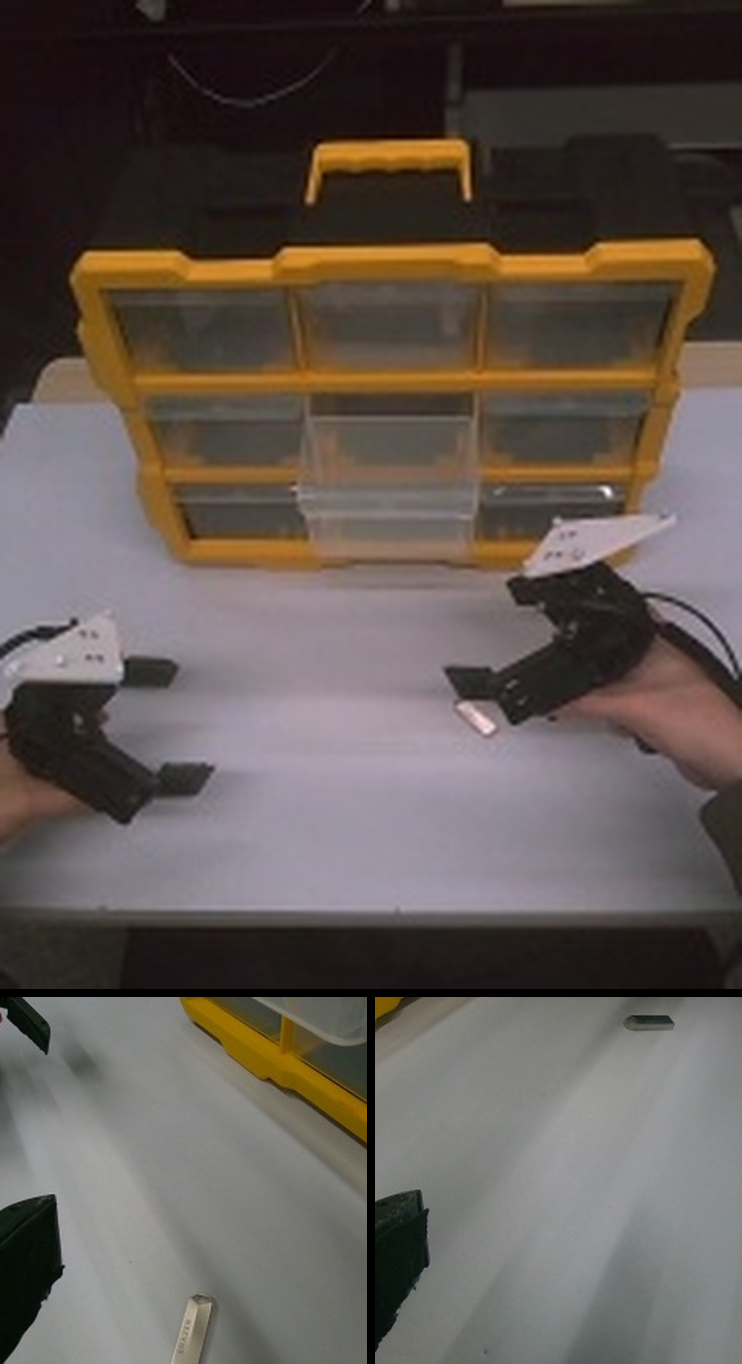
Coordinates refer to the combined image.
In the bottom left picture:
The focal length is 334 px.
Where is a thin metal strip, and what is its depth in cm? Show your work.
Pixel: (193, 1326)
Edges: (181, 1327), (206, 1333)
Size in pixels = √((206 - 181)² + (1333 - 1327)²) = 26 px
Actual size ≈ 1.3 cm
Distance = focal length × actual size / size in pixels = 334 × 1.3 / 26 = 16.7 cm
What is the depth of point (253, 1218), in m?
0.192
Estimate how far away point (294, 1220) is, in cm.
18.7
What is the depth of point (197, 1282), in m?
0.174
